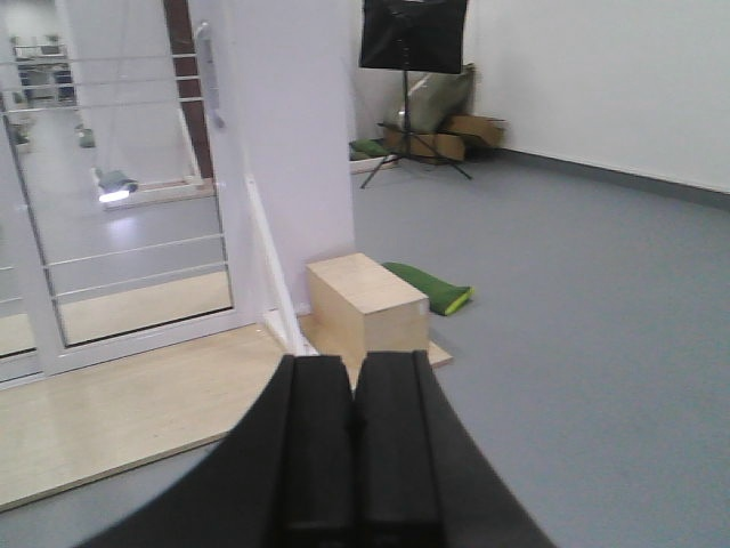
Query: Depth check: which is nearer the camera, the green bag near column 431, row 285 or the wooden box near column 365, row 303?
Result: The wooden box.
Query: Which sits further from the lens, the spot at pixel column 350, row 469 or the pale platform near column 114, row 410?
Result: The pale platform near column 114, row 410.
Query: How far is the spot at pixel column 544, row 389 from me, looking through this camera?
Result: 5.5 ft.
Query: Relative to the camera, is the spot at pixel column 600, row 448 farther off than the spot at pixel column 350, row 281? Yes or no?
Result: No.
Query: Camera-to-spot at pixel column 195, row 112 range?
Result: 6.0 ft.
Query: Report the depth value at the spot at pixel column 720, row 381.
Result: 5.5 ft.
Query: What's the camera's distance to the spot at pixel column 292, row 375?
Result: 0.4 ft.
